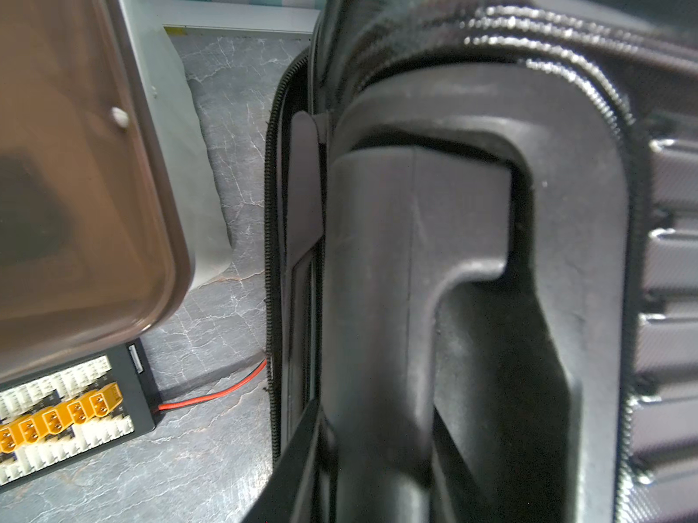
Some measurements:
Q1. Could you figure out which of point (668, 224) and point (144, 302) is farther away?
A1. point (144, 302)

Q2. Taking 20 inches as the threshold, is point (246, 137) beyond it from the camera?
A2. Nope

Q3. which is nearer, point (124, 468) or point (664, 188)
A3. point (664, 188)

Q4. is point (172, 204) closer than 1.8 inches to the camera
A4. Nope

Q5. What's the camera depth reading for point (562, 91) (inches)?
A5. 2.3

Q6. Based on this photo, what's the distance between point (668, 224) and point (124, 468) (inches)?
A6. 13.7

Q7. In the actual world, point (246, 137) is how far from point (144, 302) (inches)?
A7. 6.9

